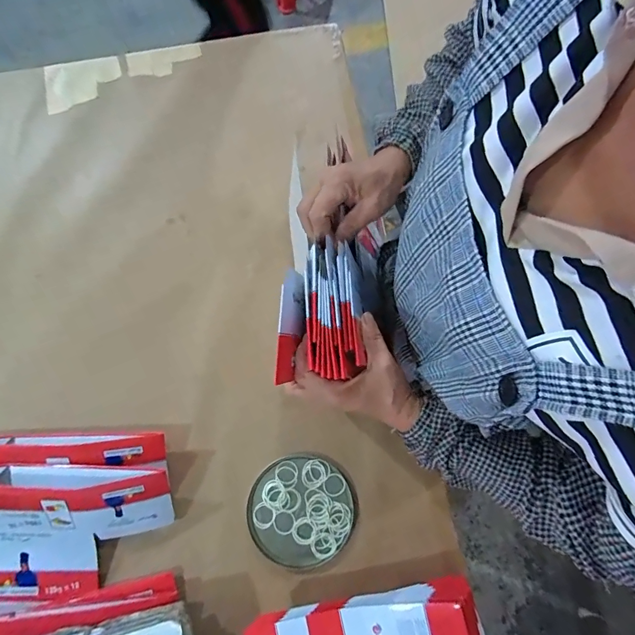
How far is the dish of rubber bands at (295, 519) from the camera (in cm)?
62.7
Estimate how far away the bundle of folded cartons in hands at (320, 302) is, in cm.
37.0
